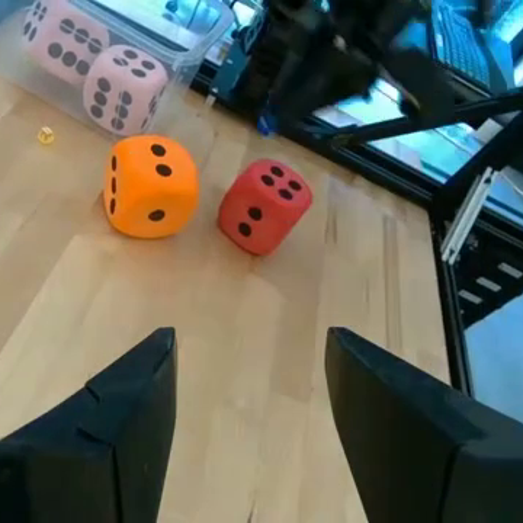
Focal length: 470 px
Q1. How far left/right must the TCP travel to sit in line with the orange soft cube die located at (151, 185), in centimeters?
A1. Left: 6.1 cm.

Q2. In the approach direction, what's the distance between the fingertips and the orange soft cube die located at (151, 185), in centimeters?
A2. Approx. 35.2 cm.

